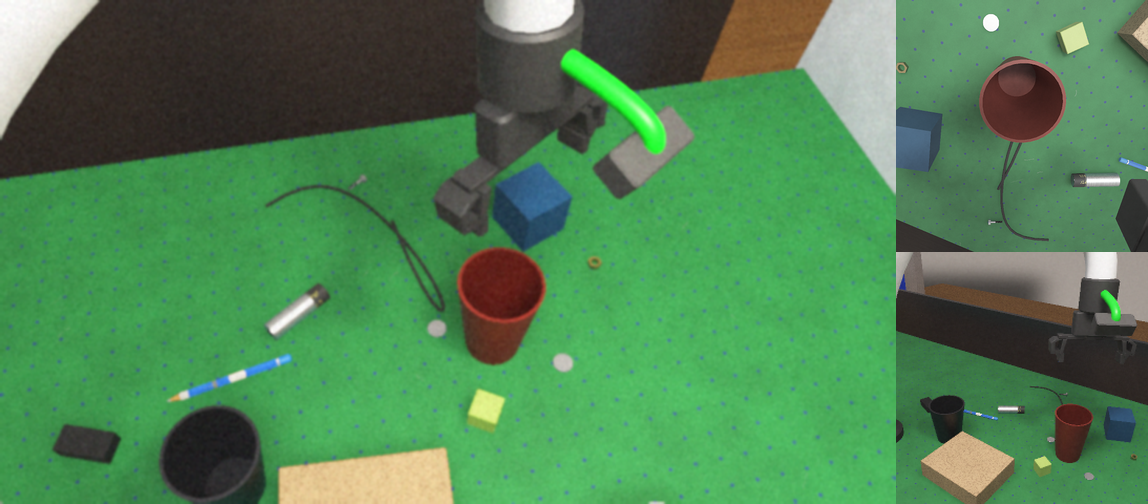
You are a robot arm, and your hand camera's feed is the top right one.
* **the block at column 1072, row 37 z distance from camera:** 10.9 inches
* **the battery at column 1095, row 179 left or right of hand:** right
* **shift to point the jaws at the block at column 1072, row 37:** 3.1 inches right, then 1.2 inches up
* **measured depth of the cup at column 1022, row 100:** 12.3 inches
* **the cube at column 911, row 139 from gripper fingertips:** 8.4 inches
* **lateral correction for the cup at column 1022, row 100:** right
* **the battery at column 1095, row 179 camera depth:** 14.4 inches
